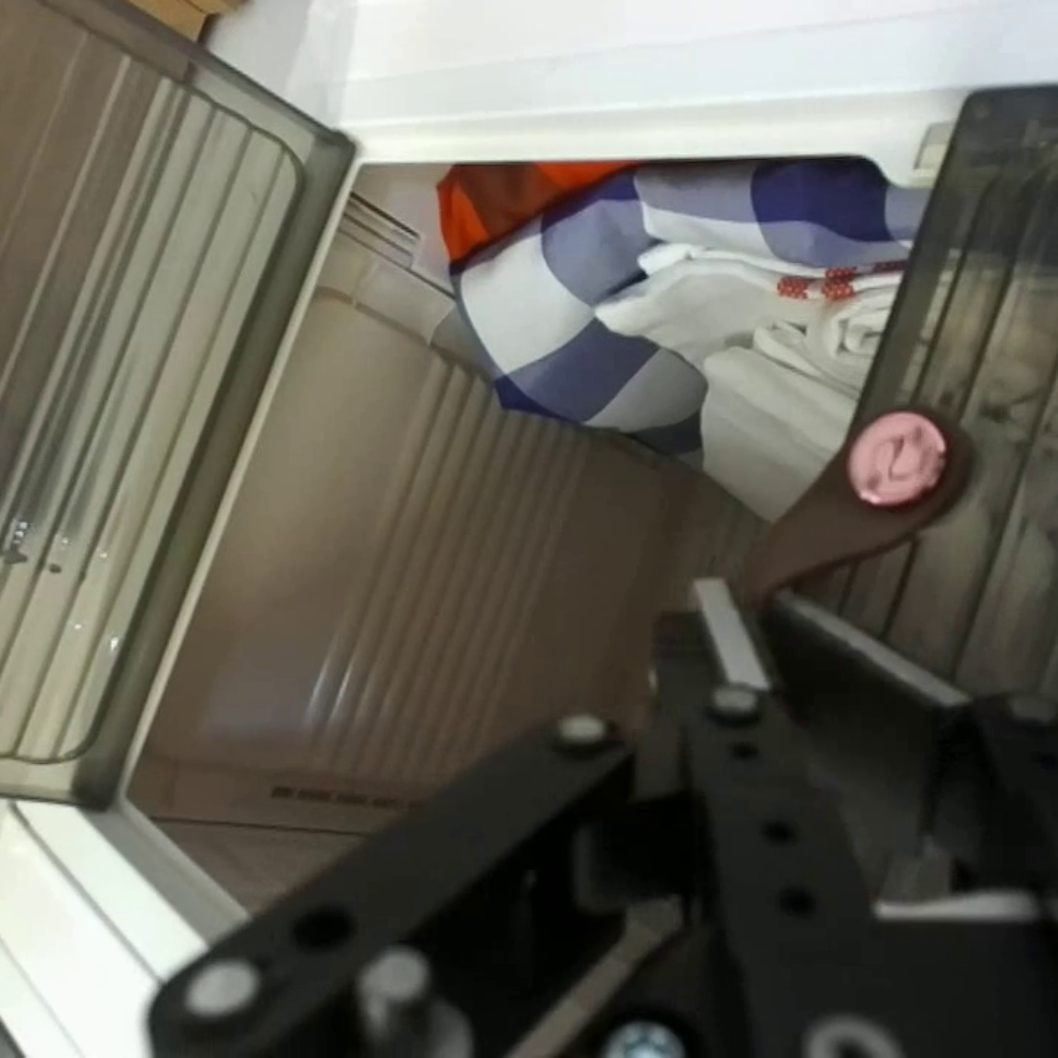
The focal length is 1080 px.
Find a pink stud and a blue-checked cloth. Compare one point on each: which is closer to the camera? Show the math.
Pink stud: at (898, 453), depth ≈ 15.8 cm
Blue-checked cloth: at (813, 215), depth ≈ 26.1 cm
Compare the depths: 15.8 < 26.1
Closer to the camera: pink stud
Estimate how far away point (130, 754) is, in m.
0.304
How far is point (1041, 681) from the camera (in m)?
0.152
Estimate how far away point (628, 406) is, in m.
0.391
